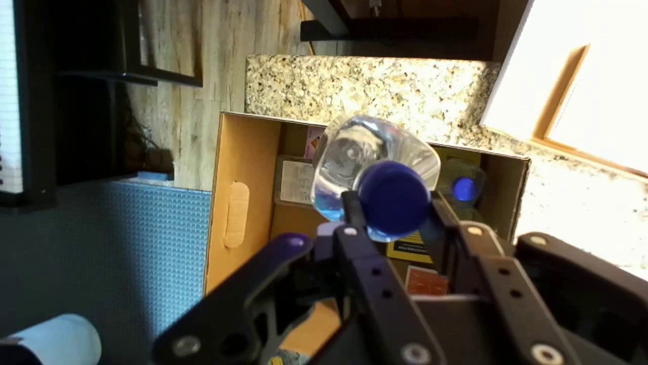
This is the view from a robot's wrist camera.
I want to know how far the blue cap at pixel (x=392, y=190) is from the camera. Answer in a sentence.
From where the picture was taken, the blue cap at pixel (x=392, y=190) is about 15.5 cm away.
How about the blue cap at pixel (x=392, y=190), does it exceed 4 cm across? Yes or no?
no
